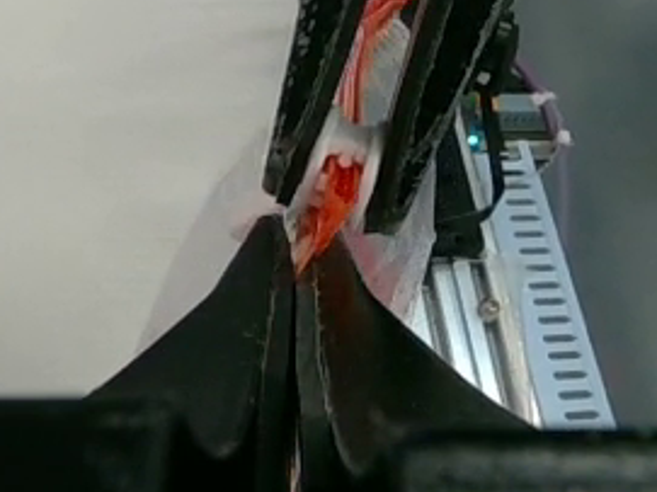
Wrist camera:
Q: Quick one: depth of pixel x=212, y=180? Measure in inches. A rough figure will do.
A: 21 inches
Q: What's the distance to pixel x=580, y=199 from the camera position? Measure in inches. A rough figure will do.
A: 23 inches
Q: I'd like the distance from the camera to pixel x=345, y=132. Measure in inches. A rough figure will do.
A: 5 inches
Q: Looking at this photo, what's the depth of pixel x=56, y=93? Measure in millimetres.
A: 556 millimetres
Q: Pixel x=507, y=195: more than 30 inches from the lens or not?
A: no
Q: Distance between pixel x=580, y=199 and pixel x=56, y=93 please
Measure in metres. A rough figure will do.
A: 0.32 metres
